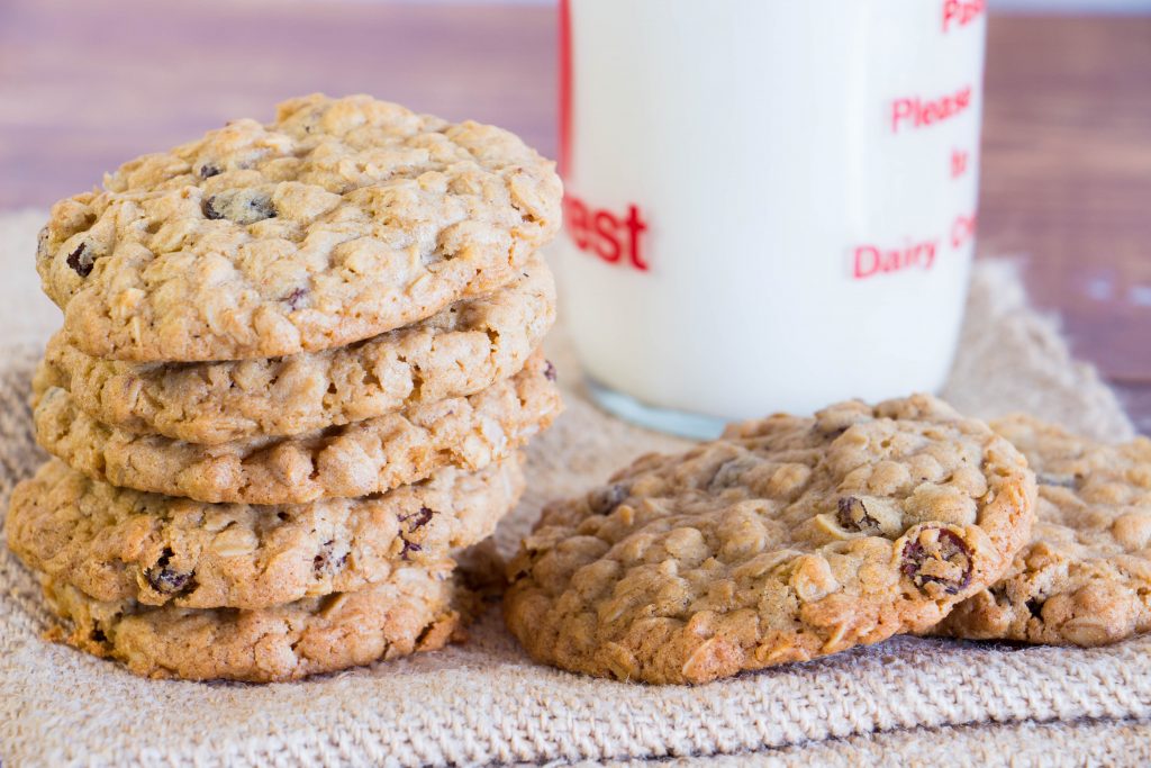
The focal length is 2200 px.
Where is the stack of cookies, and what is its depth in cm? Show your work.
Pixel: (288, 390)
Endpoints: (117, 658), (463, 124)
Apparent span = sqrt((463 - 117)^2 + (658 - 124)^2) = 636 px
Actual span ≈ 9.5 cm
Depth = focal length * actual span / apparent span = 2200 * 9.5 / 636 = 32.9 cm
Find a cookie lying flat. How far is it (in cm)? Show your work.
Pixel: (771, 543)
Endpoints: (505, 613), (1034, 479)
Apparent span = sqrt((1034 - 505)^2 + (613 - 479)^2) = 546 px
Actual span ≈ 8.2 cm
Depth = focal length * actual span / apparent span = 2200 * 8.2 / 546 = 33.0 cm
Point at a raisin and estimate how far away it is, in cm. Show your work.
Pixel: (937, 561)
Endpoints: (904, 548), (970, 574)
Apparent span = sqrt((970 - 904)^2 + (574 - 548)^2) = 71 px
Actual span ≈ 1.0 cm
Depth = focal length * actual span / apparent span = 2200 * 1.0 / 71 = 31.0 cm
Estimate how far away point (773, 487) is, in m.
0.348
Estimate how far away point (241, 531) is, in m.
0.329
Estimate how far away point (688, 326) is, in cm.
43.1
